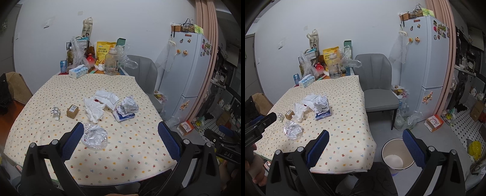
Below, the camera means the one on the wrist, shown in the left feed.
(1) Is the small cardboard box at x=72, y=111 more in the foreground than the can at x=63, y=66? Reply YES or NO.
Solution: YES
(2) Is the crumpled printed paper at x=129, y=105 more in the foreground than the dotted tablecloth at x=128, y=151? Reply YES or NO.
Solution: NO
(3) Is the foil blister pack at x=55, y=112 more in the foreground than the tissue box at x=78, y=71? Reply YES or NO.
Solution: YES
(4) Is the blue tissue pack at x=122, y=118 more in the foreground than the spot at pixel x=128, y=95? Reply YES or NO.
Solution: YES
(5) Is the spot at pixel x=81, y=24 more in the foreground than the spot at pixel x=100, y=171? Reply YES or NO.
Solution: NO
